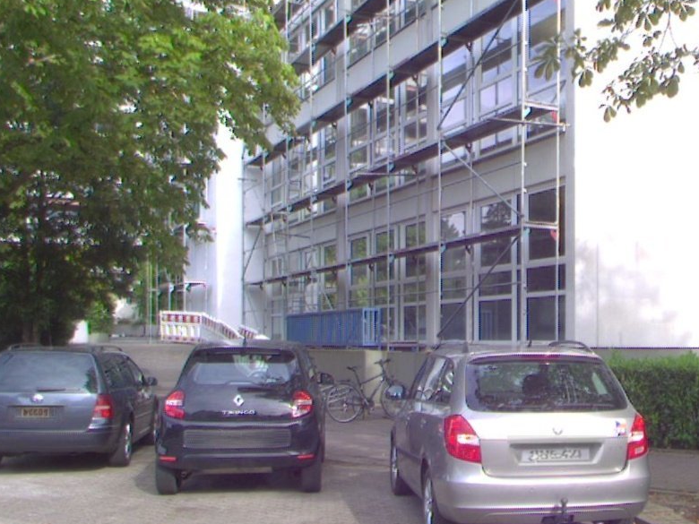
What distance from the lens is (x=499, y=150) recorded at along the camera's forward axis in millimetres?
18249

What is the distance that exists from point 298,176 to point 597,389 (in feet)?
87.4

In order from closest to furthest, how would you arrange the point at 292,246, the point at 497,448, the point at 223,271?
the point at 497,448 < the point at 292,246 < the point at 223,271

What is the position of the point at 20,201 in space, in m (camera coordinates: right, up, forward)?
(-6.46, 1.10, 19.17)

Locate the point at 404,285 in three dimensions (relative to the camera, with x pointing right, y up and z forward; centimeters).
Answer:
(139, -54, 2162)

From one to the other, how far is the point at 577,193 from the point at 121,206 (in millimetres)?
11461

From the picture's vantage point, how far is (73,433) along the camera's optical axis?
10510mm

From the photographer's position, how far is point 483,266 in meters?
18.2

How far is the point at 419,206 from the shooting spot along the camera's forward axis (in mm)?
20622

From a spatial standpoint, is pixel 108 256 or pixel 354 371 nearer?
pixel 354 371

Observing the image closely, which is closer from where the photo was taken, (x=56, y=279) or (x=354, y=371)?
(x=354, y=371)

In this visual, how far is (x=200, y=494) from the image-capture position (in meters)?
9.11

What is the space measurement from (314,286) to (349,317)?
21.5 feet

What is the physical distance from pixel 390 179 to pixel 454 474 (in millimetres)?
17743

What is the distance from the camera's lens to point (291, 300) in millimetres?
26658

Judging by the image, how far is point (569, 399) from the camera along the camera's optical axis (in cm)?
766

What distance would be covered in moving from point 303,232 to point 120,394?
17.8m

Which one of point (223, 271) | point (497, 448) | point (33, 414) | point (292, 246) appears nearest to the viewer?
point (497, 448)

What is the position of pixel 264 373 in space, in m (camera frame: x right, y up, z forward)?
(-0.88, -1.17, 9.70)

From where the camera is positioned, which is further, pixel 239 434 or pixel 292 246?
pixel 292 246

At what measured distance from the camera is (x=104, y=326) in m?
46.2

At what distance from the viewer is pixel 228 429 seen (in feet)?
29.4

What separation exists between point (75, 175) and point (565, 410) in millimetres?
14405
